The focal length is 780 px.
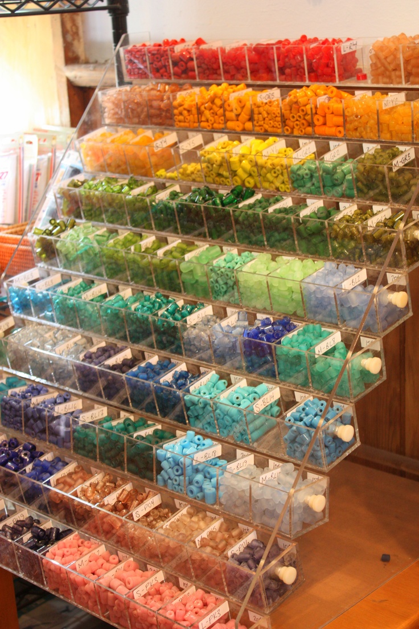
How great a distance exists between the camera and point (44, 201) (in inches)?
135

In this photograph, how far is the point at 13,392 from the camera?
298 centimetres

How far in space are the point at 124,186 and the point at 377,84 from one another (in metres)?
1.07

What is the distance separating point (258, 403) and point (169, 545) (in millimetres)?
476

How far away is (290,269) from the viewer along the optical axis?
2.46m

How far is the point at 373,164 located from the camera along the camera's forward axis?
2.46 meters

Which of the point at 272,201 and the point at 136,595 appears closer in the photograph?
the point at 136,595

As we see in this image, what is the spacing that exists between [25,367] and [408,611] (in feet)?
5.57

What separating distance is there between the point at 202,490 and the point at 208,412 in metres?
0.24

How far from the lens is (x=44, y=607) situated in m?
3.43

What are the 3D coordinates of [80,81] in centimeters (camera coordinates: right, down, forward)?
(-74, -134, 447)

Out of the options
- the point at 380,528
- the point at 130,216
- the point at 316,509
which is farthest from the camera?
the point at 130,216

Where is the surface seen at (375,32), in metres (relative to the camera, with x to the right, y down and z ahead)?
(0.67, -1.14, 3.13)

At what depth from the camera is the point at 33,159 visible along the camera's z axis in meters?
4.49

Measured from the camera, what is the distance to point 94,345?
2.90m

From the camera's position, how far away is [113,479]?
8.42 feet

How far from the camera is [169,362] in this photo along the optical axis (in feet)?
8.73

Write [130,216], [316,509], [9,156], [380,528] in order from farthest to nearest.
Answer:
1. [9,156]
2. [130,216]
3. [380,528]
4. [316,509]

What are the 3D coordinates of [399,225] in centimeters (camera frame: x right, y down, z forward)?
(55, -26, 225)

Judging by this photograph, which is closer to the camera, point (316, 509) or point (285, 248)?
point (316, 509)

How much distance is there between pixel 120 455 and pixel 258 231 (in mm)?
887

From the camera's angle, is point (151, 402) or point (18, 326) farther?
point (18, 326)

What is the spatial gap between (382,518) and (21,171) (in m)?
2.94
